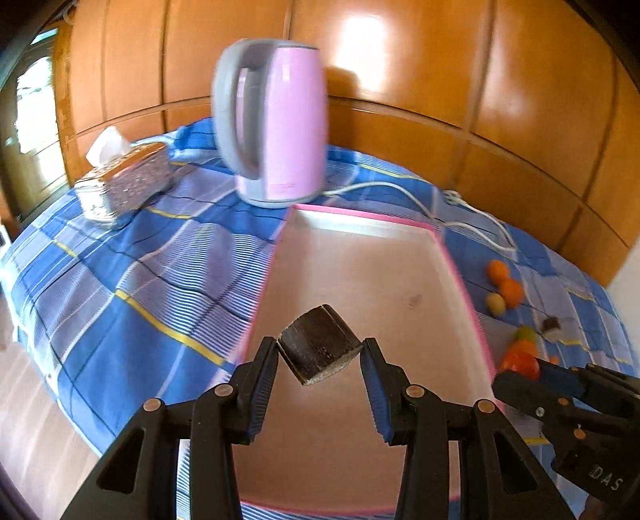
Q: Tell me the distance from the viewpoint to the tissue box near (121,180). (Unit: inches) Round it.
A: About 11 inches
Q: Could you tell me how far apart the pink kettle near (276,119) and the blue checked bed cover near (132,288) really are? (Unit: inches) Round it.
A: About 10 inches
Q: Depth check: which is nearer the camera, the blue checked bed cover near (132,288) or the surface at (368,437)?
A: The surface at (368,437)
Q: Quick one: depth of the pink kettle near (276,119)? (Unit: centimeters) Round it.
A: About 25 centimeters
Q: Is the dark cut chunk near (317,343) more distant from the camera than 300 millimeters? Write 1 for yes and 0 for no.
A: 0
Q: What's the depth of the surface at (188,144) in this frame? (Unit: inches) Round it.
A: About 20 inches
